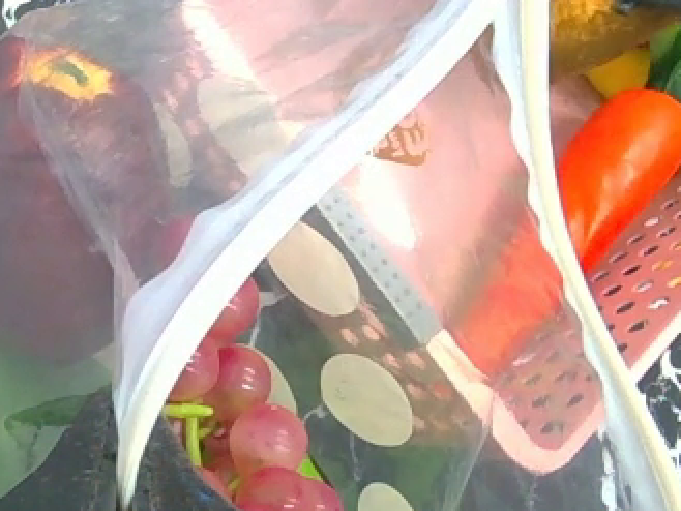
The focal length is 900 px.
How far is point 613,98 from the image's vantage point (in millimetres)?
439

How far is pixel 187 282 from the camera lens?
109mm

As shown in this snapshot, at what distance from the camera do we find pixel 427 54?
0.395ft

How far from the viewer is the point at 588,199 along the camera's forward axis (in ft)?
1.357

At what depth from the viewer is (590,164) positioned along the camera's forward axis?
1.374ft

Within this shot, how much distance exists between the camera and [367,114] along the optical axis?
11.5cm

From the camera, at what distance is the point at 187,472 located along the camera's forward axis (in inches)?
4.17

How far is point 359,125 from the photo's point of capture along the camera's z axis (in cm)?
11.4

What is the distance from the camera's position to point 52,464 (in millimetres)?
104

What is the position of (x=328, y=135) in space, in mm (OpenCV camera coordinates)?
(-2, -15, 116)
